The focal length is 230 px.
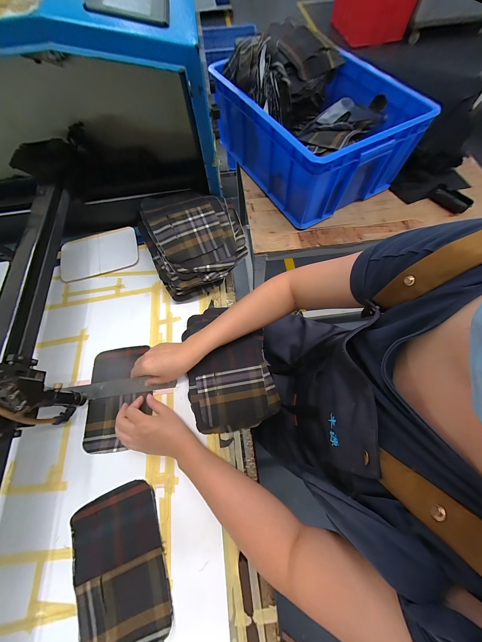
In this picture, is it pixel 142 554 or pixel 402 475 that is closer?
pixel 402 475

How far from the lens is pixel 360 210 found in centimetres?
65.8

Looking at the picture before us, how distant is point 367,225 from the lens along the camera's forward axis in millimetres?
638

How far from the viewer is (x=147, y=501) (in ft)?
1.303

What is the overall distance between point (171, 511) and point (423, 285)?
498 millimetres

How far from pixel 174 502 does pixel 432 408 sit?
1.363ft

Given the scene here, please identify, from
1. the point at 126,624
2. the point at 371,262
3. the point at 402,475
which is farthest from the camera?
the point at 126,624

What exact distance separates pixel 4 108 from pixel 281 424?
1005mm

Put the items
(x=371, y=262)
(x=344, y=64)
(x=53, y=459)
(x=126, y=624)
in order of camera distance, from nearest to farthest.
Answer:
(x=371, y=262) < (x=126, y=624) < (x=53, y=459) < (x=344, y=64)

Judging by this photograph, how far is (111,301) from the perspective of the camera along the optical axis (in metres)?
0.547

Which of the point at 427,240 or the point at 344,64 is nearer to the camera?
the point at 427,240

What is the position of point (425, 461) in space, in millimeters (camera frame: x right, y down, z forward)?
(159, 121, 198)

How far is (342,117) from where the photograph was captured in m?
0.559

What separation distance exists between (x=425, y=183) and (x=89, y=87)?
93.9 cm

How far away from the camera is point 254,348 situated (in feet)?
1.591

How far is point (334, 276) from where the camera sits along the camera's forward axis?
0.341 meters

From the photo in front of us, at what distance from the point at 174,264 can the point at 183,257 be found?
2.7 cm

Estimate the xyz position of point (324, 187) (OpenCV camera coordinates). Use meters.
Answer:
(0.204, -0.327, 0.539)

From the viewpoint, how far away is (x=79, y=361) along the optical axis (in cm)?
49.9

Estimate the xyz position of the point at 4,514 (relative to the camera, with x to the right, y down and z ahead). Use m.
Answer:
(-0.407, 0.332, 0.401)

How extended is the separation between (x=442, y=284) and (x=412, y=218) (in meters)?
0.587

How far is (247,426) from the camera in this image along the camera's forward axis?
0.433 metres

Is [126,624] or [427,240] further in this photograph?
[126,624]
